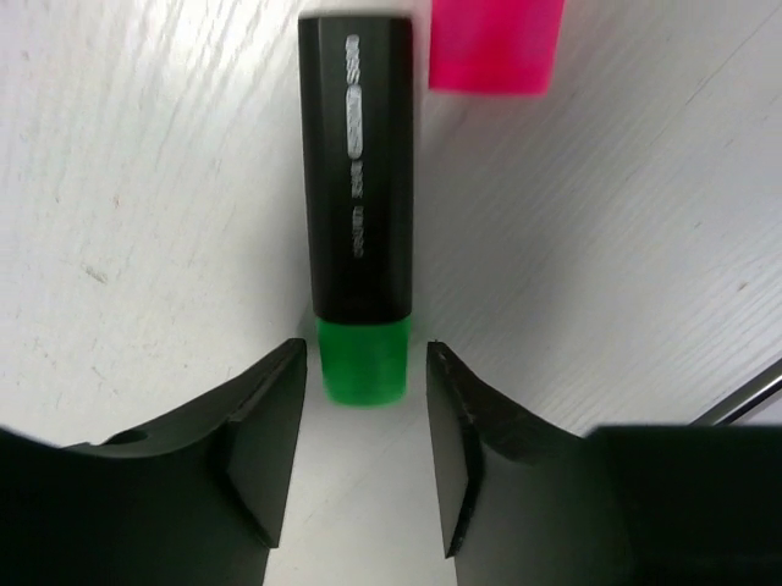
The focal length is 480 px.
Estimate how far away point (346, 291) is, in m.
0.125
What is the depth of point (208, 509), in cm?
7.1
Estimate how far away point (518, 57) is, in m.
0.095
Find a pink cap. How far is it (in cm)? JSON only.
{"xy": [493, 45], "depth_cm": 9.4}
